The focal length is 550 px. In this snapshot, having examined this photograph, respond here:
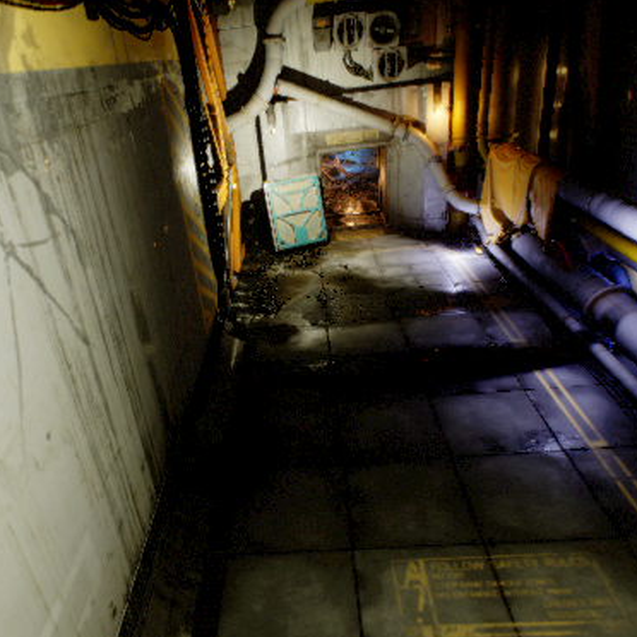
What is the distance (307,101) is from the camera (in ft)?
49.3

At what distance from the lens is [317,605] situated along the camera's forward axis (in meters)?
5.80

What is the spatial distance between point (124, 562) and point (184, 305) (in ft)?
13.2

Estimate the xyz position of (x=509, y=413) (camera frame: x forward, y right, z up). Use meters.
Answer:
(8.63, 2.85, -1.45)

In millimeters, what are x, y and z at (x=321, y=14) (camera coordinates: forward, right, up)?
(14631, -15, 7931)

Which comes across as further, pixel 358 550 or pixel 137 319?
pixel 358 550

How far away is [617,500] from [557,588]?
1.64 meters

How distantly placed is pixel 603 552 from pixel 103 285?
602 cm

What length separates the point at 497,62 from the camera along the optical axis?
47.8ft

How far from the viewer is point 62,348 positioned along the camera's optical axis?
160 inches

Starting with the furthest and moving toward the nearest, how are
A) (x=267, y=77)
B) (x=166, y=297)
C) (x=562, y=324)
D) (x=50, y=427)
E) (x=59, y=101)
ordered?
1. (x=267, y=77)
2. (x=562, y=324)
3. (x=166, y=297)
4. (x=59, y=101)
5. (x=50, y=427)

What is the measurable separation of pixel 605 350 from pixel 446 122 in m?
8.53

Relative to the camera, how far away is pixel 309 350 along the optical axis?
10849 mm

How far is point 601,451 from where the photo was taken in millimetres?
7761

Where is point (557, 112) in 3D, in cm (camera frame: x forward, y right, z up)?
(1413, 570, 499)

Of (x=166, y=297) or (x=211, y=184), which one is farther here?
(x=211, y=184)

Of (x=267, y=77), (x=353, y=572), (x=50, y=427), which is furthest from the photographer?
(x=267, y=77)

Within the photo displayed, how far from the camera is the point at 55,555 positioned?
145 inches

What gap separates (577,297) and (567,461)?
4326 millimetres

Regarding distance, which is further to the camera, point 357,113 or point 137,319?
point 357,113

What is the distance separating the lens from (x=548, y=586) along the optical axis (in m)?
5.92

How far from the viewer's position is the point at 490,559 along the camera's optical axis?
6.26 meters

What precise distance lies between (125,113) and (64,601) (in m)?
5.03
